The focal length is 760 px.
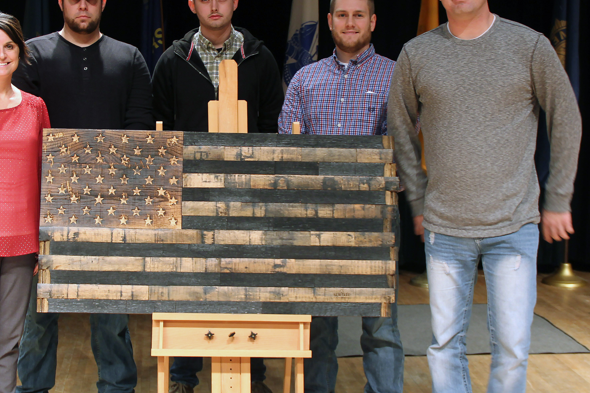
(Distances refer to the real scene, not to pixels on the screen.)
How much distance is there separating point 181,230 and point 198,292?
0.60ft

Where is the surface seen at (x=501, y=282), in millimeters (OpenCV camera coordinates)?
(635, 265, 2369)

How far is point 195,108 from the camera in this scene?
2922 millimetres

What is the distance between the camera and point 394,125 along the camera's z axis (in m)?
2.50

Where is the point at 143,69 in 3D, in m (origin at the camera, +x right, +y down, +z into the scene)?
(-0.57, -0.48, 2.84)

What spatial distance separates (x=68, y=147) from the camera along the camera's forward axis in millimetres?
2134

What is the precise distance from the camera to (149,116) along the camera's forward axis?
112 inches

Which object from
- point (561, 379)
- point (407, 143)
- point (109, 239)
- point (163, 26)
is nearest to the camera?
point (109, 239)

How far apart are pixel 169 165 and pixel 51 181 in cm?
33

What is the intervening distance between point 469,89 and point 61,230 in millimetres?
1276

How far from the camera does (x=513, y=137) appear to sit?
7.62ft

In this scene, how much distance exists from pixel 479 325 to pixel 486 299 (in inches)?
17.4

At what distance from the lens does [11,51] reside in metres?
2.31

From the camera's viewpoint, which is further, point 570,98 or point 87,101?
point 87,101

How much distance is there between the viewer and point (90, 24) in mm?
2707

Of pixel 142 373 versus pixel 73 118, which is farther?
pixel 142 373

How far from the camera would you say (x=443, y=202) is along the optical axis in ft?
7.89

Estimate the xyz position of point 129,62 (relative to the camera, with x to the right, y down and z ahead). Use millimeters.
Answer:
(-612, -499, 2796)

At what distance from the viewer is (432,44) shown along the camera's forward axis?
242cm

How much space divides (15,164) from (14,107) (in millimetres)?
186

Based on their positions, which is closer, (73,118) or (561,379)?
(73,118)

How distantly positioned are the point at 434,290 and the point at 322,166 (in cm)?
60

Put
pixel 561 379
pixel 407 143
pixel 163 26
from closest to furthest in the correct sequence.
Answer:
1. pixel 407 143
2. pixel 561 379
3. pixel 163 26
